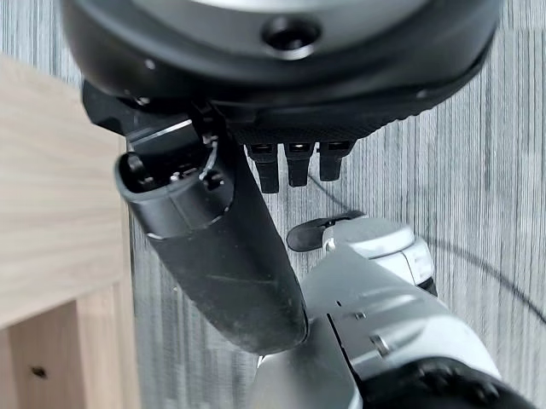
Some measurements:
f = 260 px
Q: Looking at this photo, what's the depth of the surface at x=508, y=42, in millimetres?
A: 475 millimetres.
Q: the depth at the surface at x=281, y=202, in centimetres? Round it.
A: 55 centimetres.
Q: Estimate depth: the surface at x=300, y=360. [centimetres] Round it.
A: 13 centimetres.
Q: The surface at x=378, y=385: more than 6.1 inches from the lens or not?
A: Nope.
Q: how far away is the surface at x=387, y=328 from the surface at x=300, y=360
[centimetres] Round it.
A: 5 centimetres.
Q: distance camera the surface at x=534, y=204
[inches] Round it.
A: 19 inches.
